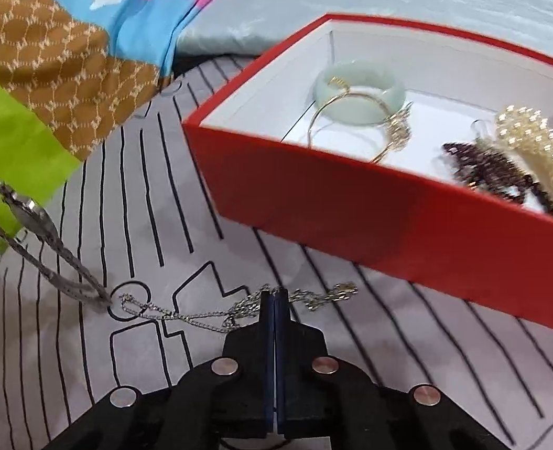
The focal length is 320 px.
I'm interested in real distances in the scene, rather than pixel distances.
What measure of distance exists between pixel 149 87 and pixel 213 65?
0.079 metres

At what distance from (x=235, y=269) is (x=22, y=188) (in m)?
0.252

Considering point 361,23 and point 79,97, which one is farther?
point 79,97

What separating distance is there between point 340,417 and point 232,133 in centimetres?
10.5

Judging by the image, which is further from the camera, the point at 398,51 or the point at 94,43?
the point at 94,43

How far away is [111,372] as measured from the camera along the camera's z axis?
0.135 meters

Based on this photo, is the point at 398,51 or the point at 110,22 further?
the point at 110,22

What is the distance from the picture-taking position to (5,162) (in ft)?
0.763

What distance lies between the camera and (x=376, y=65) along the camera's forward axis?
23.5cm

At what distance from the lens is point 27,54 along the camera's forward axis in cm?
24.9

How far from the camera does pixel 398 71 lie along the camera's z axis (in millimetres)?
235

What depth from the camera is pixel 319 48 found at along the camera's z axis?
230mm

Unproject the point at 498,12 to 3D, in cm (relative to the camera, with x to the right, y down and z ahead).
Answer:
(30.2, -28.7, 29.1)

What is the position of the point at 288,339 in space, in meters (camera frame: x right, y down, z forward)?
(0.004, 0.034, 0.092)

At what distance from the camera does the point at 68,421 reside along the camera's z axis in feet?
0.390

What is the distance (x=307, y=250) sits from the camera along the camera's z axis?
0.163 m

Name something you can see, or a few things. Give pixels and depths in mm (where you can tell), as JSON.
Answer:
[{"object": "jade bangle", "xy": [358, 92]}, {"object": "watch band", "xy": [56, 255]}, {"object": "dark beaded bracelet", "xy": [491, 171]}, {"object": "pearl bracelet", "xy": [546, 155]}, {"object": "gold hoop", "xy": [358, 126]}, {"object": "striped sheet", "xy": [431, 368], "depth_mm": 116}]

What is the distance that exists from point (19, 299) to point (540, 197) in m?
0.348
